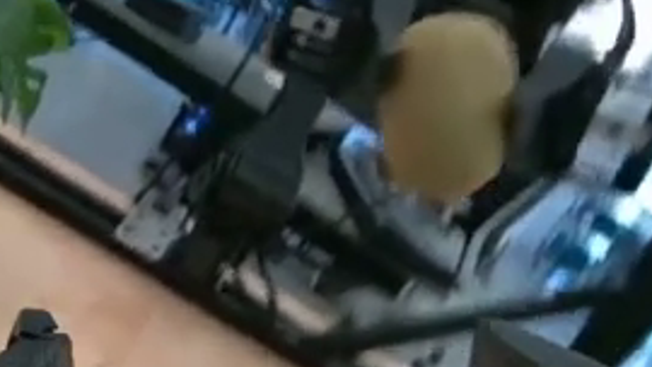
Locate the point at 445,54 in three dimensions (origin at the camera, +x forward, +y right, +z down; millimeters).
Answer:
(304, 43, -48)

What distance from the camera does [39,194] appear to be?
28.69 inches

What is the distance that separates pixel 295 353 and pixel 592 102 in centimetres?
47.8

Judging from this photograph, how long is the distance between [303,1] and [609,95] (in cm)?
15.0

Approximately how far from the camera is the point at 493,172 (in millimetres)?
323

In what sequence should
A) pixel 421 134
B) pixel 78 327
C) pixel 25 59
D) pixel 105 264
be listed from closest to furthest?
pixel 421 134, pixel 25 59, pixel 78 327, pixel 105 264

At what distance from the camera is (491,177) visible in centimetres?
32.4

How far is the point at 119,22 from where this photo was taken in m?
1.192

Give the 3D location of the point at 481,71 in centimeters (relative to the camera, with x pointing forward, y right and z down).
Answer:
(30.5, 5.6, -4.1)

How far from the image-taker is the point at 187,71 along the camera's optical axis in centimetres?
117.4

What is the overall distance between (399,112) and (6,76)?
278 mm

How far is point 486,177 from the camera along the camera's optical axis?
0.322 metres

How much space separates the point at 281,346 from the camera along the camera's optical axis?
0.763m

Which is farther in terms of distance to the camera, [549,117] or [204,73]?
[204,73]

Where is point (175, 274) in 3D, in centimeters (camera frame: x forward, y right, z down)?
(75.5, -15.0, 8.9)

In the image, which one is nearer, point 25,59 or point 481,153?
point 481,153

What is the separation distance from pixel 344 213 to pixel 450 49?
0.898 metres

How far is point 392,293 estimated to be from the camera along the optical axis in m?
1.159

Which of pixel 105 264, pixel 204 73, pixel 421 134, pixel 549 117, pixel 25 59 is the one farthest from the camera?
pixel 204 73

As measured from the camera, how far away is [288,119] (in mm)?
759

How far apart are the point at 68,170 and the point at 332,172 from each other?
0.567 metres

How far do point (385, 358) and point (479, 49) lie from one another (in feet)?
2.097
